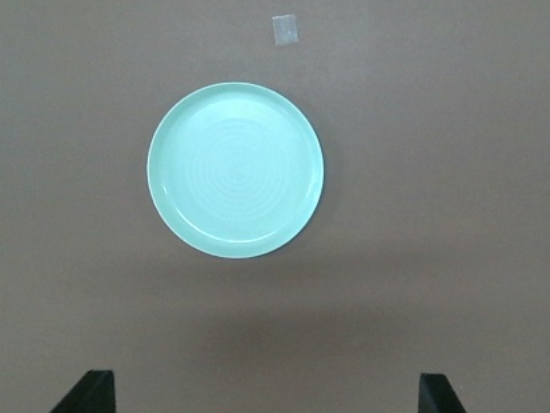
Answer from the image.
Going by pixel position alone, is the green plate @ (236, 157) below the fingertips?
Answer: No.
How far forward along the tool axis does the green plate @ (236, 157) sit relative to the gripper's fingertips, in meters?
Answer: It's 0.392 m.
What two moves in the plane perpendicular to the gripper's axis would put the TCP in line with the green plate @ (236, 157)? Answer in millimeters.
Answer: Move 59 mm left and 62 mm up.
